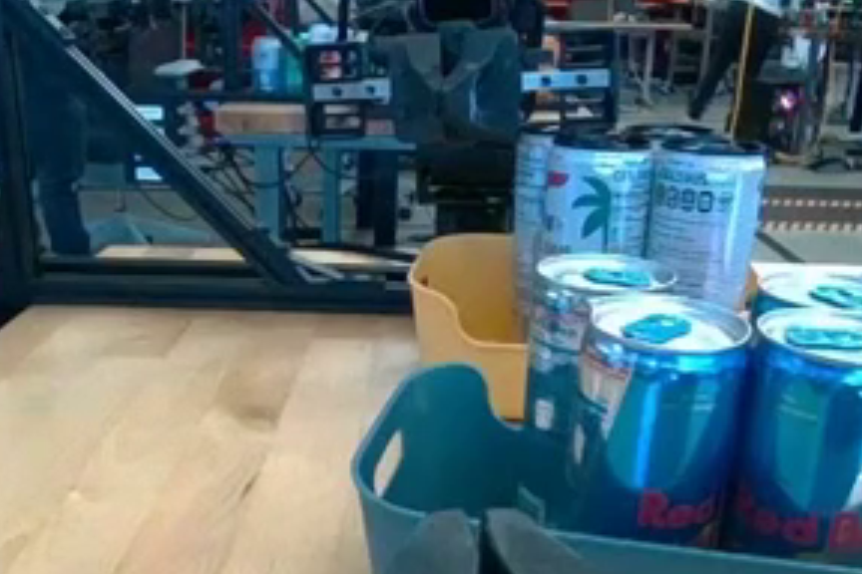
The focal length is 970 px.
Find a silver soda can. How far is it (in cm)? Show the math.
Location: (707, 174)
Edge pixels: (652, 215), (756, 228)
Size in pixels = √((756 − 652)² + (228 − 215)²) = 105 px
Actual size ≈ 5.6 cm
Depth = focal length × actual size / size in pixels = 970 × 5.6 / 105 = 51.7 cm
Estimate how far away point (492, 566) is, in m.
0.10
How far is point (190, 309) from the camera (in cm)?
77.4
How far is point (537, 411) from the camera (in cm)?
36.4
